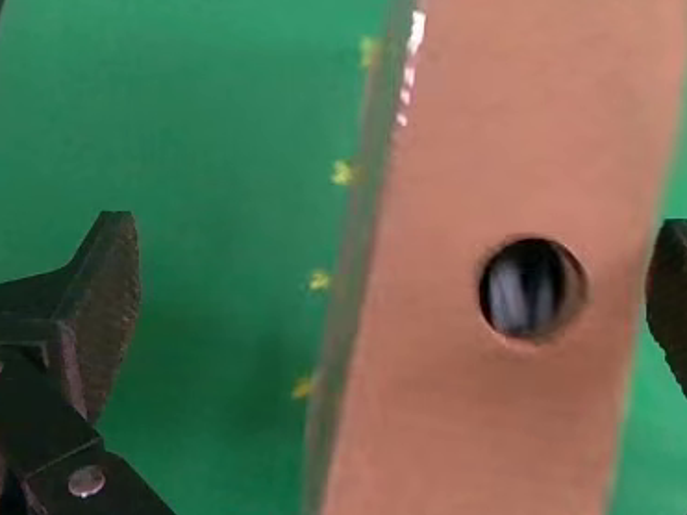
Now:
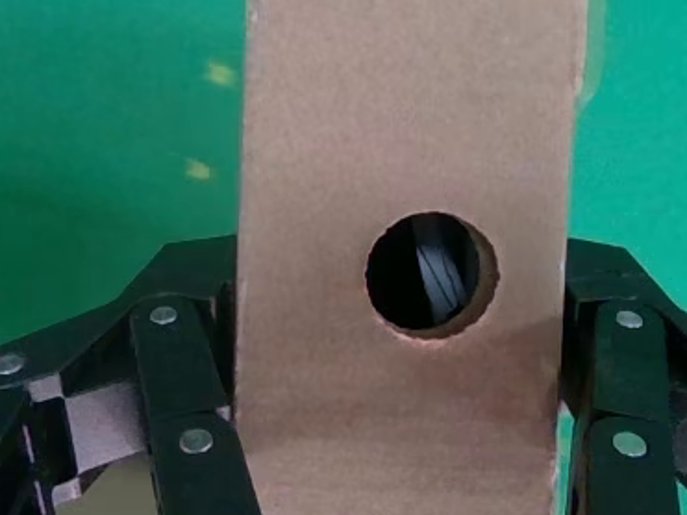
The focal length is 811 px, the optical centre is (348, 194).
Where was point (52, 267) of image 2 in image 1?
[157, 385]
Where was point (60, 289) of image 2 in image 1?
[164, 410]
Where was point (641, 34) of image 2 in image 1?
out of view
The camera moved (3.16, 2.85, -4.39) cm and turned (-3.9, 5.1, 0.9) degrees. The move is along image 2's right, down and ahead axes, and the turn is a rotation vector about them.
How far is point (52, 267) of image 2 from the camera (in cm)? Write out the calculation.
In image 1: (157, 385)
Lens distortion: small
Corrected for the turn = (157, 385) rotated by (3.9, -5.1, -0.9) degrees = (85, 335)
Parallax in y = 335 - 267 = 68 px
Pixels from centre = 335 - 194 = 141 px
Depth = (focal length × move down - pixels from centre × move ahead) / parallax = (811 × 2.85 - 141 × (-4.39)) / 68 = (2311.35 - (-618.99)) / 68 = 2930.34 / 68 = 43.1 cm
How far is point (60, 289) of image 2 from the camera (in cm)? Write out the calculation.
In image 1: (164, 410)
Lens distortion: small
Corrected for the turn = (164, 410) rotated by (3.9, -5.1, -0.9) degrees = (93, 360)
Parallax in y = 360 - 289 = 71 px
Pixels from centre = 360 - 194 = 166 px
Depth = (focal length × move down - pixels from centre × move ahead) / parallax = (811 × 2.85 - 166 × (-4.39)) / 71 = (2311.35 - (-728.74)) / 71 = 3040.09 / 71 = 42.8 cm
